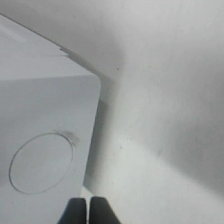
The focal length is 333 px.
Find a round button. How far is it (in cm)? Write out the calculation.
Location: (41, 163)
Edge pixels: (16, 188), (66, 138)
Size in pixels = sqrt((66 - 16)^2 + (188 - 138)^2) = 71 px
Real size ≈ 3.5 cm
Depth = focal length * real size / size in pixels = 333 * 3.5 / 71 = 16.4 cm
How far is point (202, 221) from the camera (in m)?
0.146
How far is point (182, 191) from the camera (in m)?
0.152
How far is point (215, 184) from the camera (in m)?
0.138
